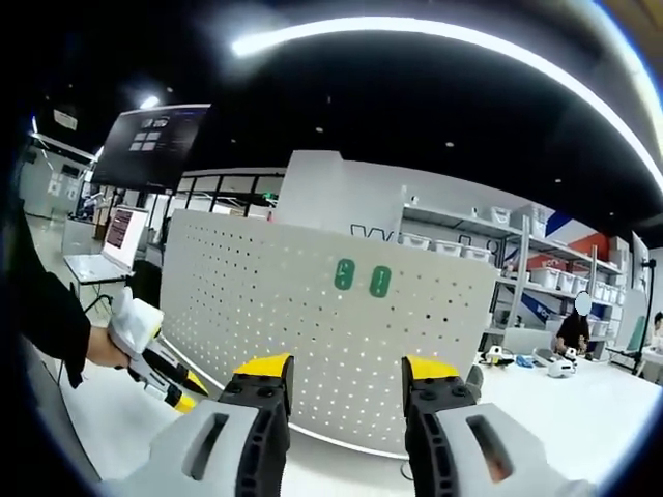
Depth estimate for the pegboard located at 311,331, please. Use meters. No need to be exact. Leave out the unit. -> 0.3
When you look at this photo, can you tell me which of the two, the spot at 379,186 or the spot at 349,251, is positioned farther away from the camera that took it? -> spot at 379,186
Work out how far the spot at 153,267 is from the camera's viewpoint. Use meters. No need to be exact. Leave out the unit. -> 2.0
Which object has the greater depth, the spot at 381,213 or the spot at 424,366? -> spot at 381,213
